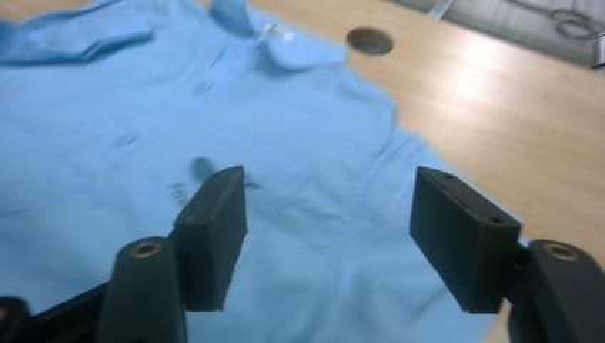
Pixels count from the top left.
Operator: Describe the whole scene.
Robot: A light blue buttoned shirt with a collar is laid out on a light brown wooden tabletop that has a round hole in it. Two black gripper fingers reach in from the bottom left and bottom right, over the shirt. Beyond the table edge at the top right there is a grey area with a dark cable.
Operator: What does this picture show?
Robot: A blue shirt lies spread out on a wooden table, seen between the two dark jaws of a gripper.
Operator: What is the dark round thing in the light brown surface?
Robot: A hole in the tabletop
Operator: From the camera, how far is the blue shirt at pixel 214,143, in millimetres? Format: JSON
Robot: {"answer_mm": 237}
